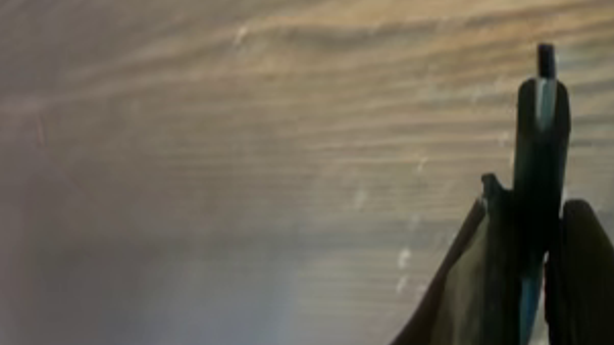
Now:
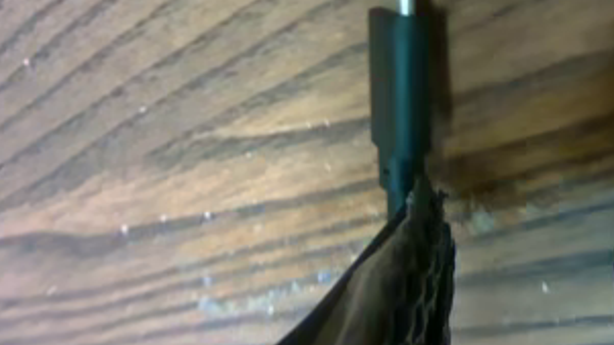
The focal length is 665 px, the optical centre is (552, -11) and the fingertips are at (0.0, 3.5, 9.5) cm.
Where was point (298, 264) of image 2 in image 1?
[506, 62]
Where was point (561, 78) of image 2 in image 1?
out of view
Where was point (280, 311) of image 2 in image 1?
[483, 97]
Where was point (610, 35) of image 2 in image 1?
out of view
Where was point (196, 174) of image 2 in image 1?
out of view
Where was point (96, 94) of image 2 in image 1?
out of view
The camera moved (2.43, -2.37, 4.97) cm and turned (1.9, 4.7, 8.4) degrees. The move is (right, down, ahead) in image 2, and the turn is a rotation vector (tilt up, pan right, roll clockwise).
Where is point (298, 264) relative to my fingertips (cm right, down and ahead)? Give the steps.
In image 1: (506, 62)
Lens distortion: small
With the camera's turn undone = (506, 62) rotated by (-1.9, -4.7, -8.4) degrees = (464, 95)
Disparity in y = 95 - 264 = -169 px
Pixels from centre = 95 - (-11) = 106 px
Depth = (focal length · move down - pixels from centre · move ahead) / disparity = (665 · (-2.37) - 106 · 4.97) / (-169) = (-1576.05 - 526.82) / (-169) = -2102.87 / (-169) = 12.4 cm
Right of the camera = (x - centre x) · depth / focal length = (298 - 552) · 12.4 / 665 = -4.7 cm
Down from the camera = (y - centre y) · depth / focal length = (264 - (-11)) · 12.4 / 665 = 5.1 cm
Offset = (right, down, depth) - fingertips = (-4.7, 5.1, 12.4) - (0.0, 3.5, 9.5) = (-4.7, 1.6, 2.9) cm
Is that point where the fingertips would close? no
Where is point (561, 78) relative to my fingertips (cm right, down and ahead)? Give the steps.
In image 1: out of view, so can't triangulate
Depth by eye ≈ 9.6 cm
Right of the camera = (x - centre x) · depth / focal length = (561 - 552) · 9.6 / 665 = 0.1 cm
Down from the camera = (y - centre y) · depth / focal length = (78 - (-11)) · 9.6 / 665 = 1.3 cm
Offset = (right, down, depth) - fingertips = (0.1, 1.3, 9.6) - (0.0, 3.5, 9.5) = (0.1, -2.2, 0.1) cm
Is that point where the fingertips would close? no
